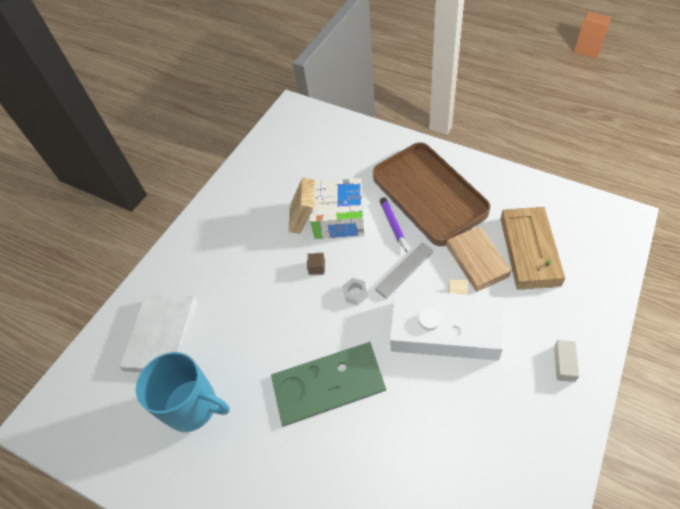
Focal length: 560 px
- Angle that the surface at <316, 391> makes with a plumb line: 90°
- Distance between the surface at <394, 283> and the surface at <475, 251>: 0.15 metres
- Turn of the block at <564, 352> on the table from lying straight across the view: 81°
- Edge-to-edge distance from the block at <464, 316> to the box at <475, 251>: 0.03 metres
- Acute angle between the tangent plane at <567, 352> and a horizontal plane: 0°
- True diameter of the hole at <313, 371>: 0.02 metres
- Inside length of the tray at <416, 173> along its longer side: 0.22 metres
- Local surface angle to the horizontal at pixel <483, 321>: 0°
